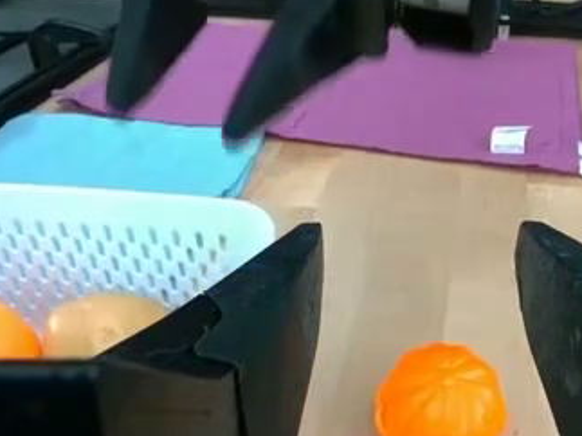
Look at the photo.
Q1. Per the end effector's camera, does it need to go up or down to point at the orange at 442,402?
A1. down

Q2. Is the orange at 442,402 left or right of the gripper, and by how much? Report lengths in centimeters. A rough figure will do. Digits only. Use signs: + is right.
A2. +2

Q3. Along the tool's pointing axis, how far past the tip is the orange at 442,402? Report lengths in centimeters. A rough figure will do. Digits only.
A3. 9

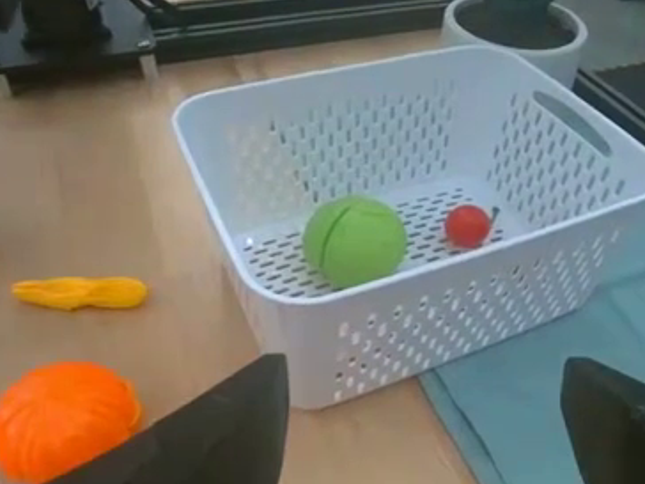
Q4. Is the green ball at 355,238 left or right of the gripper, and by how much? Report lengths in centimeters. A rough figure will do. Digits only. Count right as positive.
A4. -2

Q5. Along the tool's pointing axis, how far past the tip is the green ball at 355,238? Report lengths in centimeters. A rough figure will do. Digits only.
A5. 18

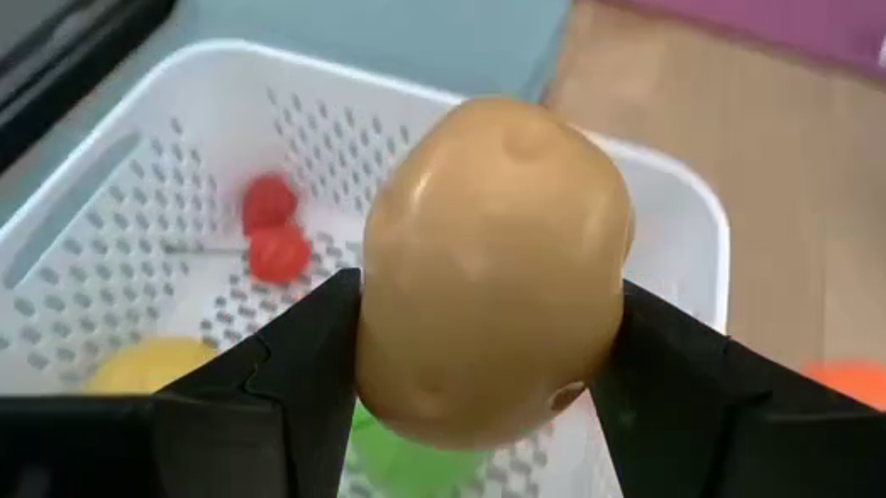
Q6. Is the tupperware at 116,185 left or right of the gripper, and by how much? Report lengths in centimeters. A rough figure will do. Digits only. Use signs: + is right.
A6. -11

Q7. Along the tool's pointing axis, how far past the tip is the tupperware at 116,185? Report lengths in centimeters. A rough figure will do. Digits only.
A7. 8

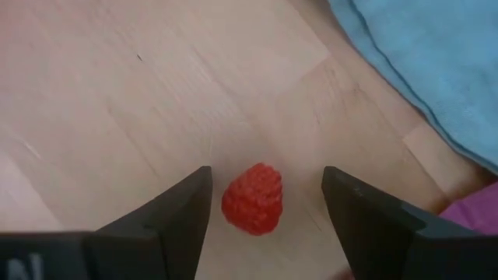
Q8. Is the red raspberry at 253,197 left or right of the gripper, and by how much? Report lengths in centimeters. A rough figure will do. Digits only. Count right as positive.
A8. -1

